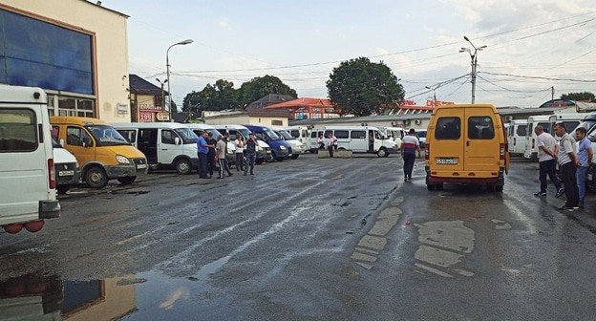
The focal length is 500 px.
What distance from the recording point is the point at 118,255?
22.1 ft

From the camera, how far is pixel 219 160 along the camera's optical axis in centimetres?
1833

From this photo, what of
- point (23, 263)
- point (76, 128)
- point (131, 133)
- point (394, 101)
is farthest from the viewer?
point (394, 101)

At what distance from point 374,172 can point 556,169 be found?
7928 mm

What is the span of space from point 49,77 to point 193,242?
18125 mm

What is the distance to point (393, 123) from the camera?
56.8 m

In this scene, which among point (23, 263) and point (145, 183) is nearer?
point (23, 263)

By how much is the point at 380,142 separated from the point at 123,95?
17.1 meters

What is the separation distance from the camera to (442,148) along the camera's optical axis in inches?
494

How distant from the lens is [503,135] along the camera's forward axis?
39.9ft

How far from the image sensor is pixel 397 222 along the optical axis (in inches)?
344

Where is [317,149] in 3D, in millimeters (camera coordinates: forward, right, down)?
(39219, 1536, -862)

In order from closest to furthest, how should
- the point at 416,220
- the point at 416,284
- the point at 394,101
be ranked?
1. the point at 416,284
2. the point at 416,220
3. the point at 394,101

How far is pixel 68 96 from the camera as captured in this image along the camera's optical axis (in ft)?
76.5

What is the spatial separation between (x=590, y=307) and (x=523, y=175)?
1423 cm

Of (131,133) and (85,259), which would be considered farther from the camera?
(131,133)

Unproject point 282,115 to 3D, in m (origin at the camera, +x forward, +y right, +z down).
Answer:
(65.00, -2.05, -5.90)

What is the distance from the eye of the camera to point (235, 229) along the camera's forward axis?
328 inches

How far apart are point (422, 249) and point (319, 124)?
5676 centimetres

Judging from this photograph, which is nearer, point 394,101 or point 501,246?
point 501,246

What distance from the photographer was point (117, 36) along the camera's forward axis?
2688cm

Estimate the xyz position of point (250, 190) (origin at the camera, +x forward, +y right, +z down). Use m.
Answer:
(13.95, -1.32, 0.84)

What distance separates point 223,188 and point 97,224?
5665 mm
